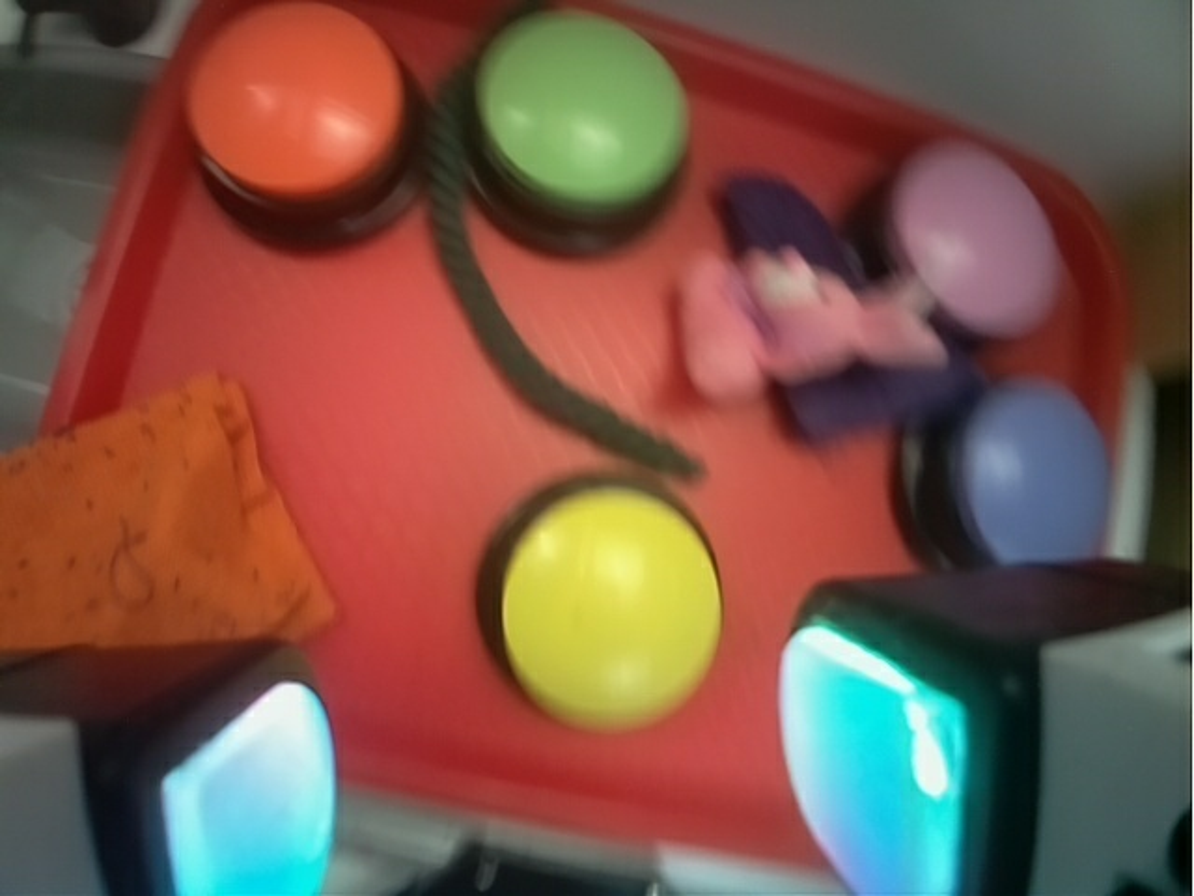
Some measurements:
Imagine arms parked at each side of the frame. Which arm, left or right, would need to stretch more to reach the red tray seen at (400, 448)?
right
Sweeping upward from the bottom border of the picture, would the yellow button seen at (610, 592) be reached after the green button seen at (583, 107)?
no
